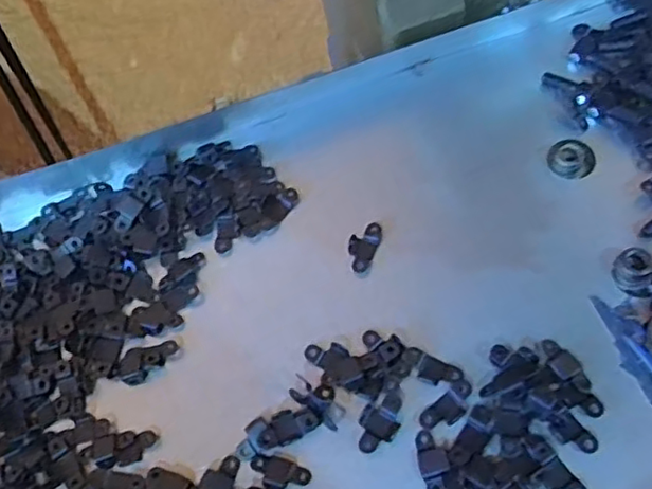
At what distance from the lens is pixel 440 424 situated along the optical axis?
372 mm

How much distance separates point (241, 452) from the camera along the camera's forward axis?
38.2cm

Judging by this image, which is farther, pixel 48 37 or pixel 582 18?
pixel 48 37

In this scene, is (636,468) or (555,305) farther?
(555,305)

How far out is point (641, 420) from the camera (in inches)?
14.15

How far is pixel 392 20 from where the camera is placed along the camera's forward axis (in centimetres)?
45.3

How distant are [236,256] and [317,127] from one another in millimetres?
106

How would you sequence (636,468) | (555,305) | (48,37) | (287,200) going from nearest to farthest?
(636,468), (555,305), (287,200), (48,37)

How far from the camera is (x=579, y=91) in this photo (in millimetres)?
446

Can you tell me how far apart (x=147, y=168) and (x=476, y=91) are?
0.231 metres

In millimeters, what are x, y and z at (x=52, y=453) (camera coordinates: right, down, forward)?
(-159, 122, 397)

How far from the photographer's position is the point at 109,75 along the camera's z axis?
4.119 feet

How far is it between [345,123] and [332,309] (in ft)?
0.440

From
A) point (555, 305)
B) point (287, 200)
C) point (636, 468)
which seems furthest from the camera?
point (287, 200)

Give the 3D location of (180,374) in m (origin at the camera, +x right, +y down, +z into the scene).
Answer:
(-0.088, 0.078, 0.411)

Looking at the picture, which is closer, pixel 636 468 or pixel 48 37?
pixel 636 468

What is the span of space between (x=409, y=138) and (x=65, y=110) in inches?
39.76

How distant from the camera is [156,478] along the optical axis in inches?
15.05

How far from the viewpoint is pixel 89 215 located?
18.24 inches

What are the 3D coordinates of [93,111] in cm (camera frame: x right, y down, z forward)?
(-44.5, -25.5, 130.6)

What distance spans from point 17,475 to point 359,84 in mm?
327

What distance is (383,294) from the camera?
416 millimetres

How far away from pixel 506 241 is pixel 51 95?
106.4 cm
